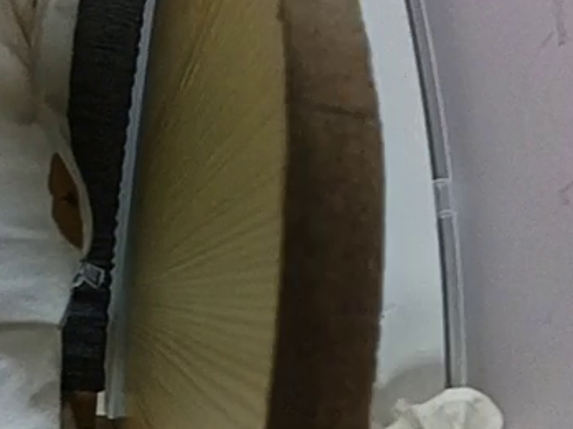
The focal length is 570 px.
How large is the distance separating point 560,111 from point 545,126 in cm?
1.5

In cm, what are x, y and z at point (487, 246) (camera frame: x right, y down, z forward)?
(13.7, 2.1, 37.0)

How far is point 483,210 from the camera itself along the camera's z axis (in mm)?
375

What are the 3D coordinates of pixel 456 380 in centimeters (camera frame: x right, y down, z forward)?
(11.9, 11.2, 36.9)

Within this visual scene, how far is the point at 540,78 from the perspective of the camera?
32.3 cm

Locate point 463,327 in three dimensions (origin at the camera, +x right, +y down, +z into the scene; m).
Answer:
(0.124, 0.077, 0.377)

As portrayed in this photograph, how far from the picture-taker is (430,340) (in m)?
0.36

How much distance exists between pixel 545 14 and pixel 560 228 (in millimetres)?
129

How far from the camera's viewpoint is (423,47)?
401 millimetres

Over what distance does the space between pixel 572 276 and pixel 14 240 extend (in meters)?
0.29

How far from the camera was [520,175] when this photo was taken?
1.125 ft

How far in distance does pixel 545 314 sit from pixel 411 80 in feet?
0.59

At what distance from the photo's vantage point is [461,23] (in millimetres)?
385

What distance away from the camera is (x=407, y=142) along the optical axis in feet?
1.24

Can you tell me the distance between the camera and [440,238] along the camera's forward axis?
15.02 inches

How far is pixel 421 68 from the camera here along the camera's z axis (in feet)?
1.30

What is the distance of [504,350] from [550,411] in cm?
5.3

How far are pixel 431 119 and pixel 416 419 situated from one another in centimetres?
20.4
